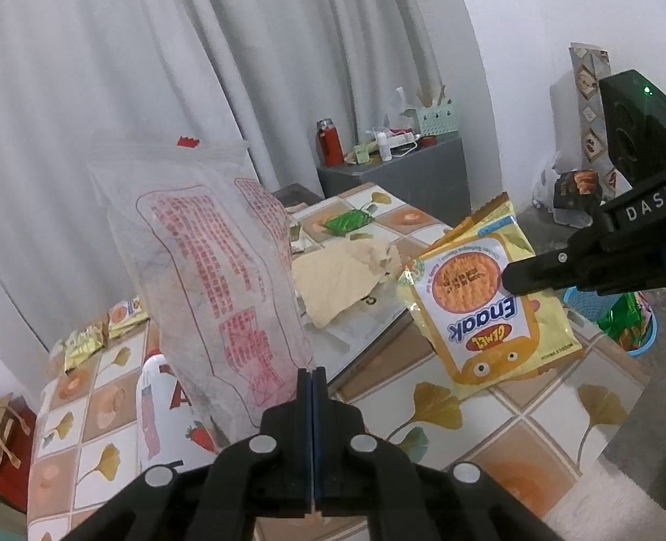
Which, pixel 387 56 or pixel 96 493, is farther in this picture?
pixel 387 56

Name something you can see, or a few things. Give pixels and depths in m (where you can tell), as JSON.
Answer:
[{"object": "tiled bench", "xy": [475, 454], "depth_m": 0.177}, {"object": "yellow snack packet", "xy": [483, 310]}, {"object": "clear plastic bag", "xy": [219, 283]}, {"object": "blue bin", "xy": [625, 310]}]

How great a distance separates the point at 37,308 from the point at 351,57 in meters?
1.80

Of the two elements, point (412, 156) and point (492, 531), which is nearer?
point (492, 531)

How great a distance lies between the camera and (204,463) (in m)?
0.16

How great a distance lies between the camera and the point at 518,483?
0.487 ft

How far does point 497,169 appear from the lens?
4.179 feet

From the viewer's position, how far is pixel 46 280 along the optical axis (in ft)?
3.34

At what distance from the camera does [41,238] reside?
3.150 ft

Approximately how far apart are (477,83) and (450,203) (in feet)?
1.78

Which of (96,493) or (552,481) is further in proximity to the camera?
(96,493)

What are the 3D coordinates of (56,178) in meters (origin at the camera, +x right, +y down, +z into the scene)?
(-1.064, -0.398, 0.917)

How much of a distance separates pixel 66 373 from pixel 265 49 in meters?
1.14

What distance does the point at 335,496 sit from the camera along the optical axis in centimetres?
6.2

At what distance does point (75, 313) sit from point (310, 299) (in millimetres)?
1384

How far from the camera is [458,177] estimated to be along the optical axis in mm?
1277

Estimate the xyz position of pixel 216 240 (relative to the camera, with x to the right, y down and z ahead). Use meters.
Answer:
(-0.043, -0.012, 0.119)

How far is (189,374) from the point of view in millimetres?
106
